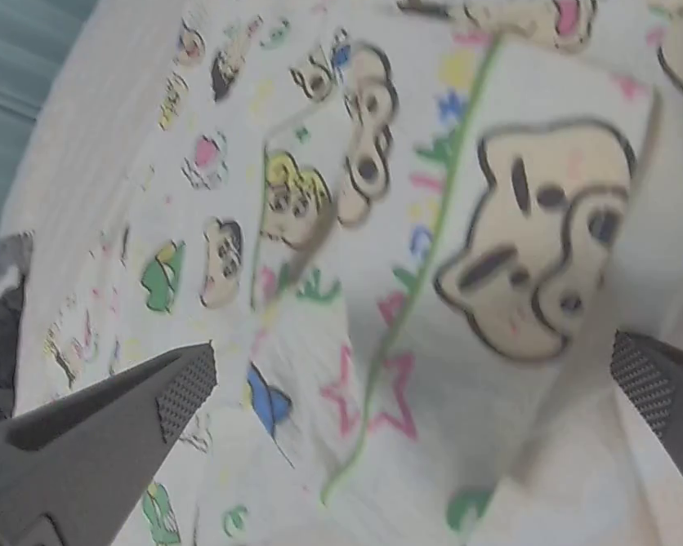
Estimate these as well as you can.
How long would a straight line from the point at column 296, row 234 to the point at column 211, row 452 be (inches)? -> about 4.8 inches
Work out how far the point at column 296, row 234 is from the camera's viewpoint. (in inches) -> about 7.2 inches
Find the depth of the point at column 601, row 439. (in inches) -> about 3.9 inches
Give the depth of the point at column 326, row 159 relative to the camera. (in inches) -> about 7.3 inches
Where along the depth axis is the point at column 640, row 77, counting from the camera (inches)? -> about 3.0 inches
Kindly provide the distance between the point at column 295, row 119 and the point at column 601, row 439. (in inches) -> about 7.1 inches
